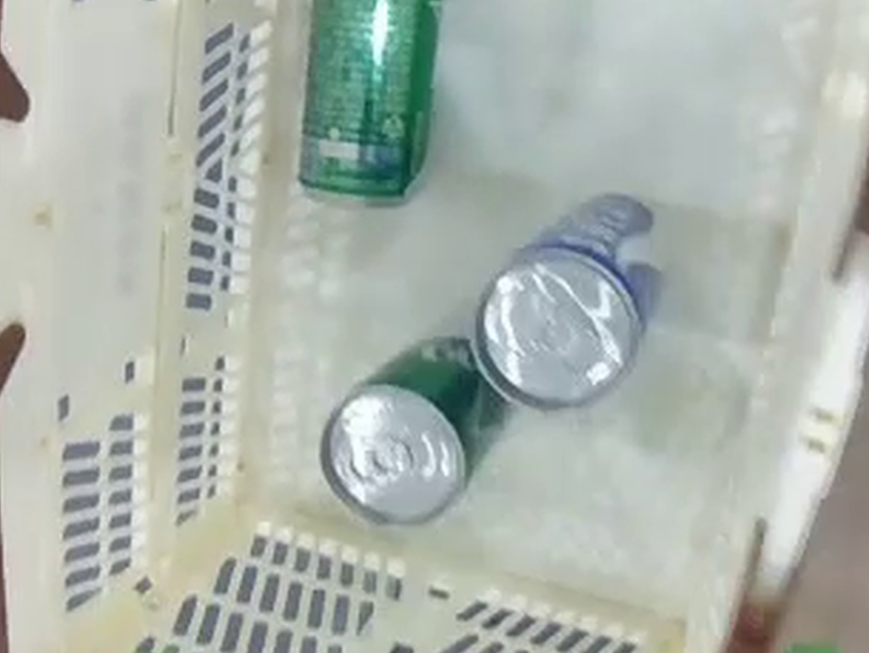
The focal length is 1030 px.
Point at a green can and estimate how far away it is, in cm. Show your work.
Pixel: (368, 32)
Opposite edges: (312, 31), (437, 42)
Size in the image = √((437 - 312)² + (42 - 31)²) = 125 px
Physical size ≈ 4.9 cm
Depth = focal length × physical size / size in the image = 1030 × 4.9 / 125 = 40.4 cm
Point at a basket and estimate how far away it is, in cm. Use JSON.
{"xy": [141, 192], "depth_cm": 36.3}
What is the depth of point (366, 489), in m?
0.35
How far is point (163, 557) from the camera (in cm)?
45.2
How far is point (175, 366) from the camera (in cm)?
42.2
